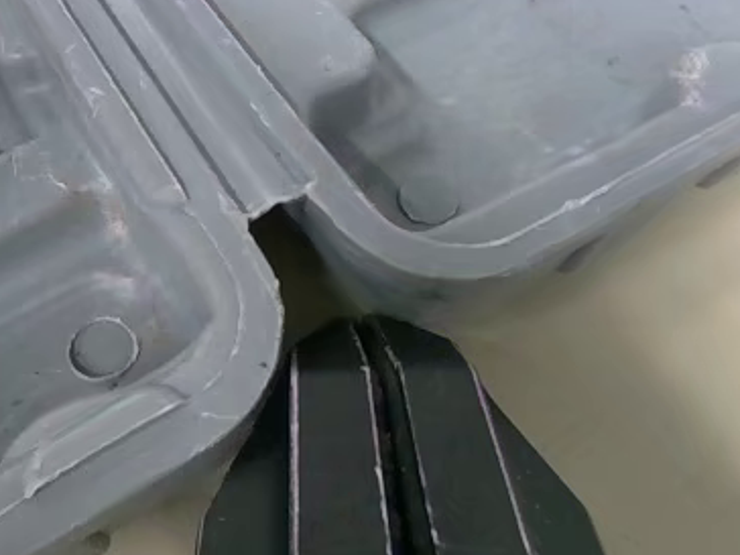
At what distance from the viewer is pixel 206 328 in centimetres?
7.6

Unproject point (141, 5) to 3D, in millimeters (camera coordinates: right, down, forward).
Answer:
(-27, -32, 92)

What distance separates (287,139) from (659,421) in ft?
0.193

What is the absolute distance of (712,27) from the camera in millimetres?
122

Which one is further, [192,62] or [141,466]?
[192,62]

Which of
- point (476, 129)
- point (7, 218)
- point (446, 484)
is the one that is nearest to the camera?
point (446, 484)

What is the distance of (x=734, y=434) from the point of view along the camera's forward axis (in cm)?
10.4

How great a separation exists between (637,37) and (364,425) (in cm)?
7.7

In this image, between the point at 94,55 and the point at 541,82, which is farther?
the point at 541,82

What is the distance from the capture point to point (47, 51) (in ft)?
0.301

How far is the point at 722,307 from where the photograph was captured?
0.111 m

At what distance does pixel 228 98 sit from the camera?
0.281 ft

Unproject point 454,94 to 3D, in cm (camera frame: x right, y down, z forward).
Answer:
(1.1, -2.5, 11.0)

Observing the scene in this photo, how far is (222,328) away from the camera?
0.072 meters

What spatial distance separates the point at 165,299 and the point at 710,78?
0.067m

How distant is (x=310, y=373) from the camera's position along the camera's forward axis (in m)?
0.082

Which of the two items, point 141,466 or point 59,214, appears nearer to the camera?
point 141,466

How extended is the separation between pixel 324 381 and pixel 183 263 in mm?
18

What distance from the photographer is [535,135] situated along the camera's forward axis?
0.109 metres

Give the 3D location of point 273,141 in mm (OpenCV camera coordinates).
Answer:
(-10, -14, 83)

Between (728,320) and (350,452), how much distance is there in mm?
65

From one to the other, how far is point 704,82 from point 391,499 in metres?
0.062

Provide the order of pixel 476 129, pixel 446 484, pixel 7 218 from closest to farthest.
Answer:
pixel 446 484, pixel 7 218, pixel 476 129
